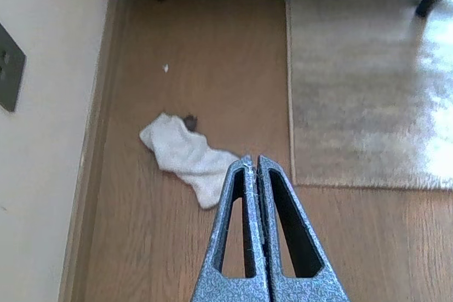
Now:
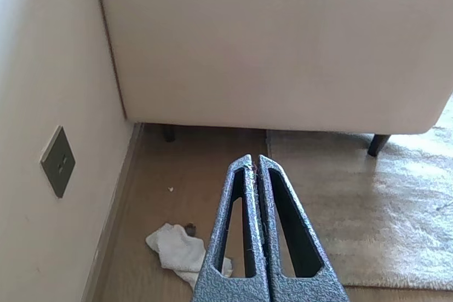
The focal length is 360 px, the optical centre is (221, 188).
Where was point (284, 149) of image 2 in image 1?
[307, 11]
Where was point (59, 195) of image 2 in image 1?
[10, 108]
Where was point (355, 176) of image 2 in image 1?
[395, 47]
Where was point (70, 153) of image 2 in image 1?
[13, 45]
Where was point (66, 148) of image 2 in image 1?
[4, 39]
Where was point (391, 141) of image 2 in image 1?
out of view
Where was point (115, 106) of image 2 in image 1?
out of view
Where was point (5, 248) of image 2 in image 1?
out of view
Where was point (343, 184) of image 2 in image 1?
[379, 59]
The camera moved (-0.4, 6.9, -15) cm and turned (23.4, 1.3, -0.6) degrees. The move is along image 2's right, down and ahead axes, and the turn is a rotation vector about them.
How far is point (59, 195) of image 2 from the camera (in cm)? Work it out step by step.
Match in image 1: (10, 108)
Lens distortion: small
With the camera's turn undone = (10, 108) rotated by (-23.4, -1.3, 0.6) degrees = (1, 255)
Disparity in y = 255 - 195 = 60 px
Pixels from centre = 255 - 188 = 67 px
Depth = (focal length * move down - pixels from centre * move ahead) / disparity = (360 * 6.9 - 67 * (-15)) / 60 = (2484 - (-1005)) / 60 = 3489 / 60 = 58.1 cm
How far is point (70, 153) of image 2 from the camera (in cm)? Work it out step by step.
Match in image 1: (13, 45)
Lens distortion: small
With the camera's turn undone = (13, 45) rotated by (-23.4, -1.3, 0.6) degrees = (18, 196)
Disparity in x = 18 - 70 = -52 px
Pixels from centre = 18 - 221 = -203 px
Depth = (focal length * move right - pixels from centre * move ahead) / disparity = (360 * (-0.4) - (-203) * (-15)) / (-52) = (-144 - 3045) / (-52) = -3189 / (-52) = 61.3 cm
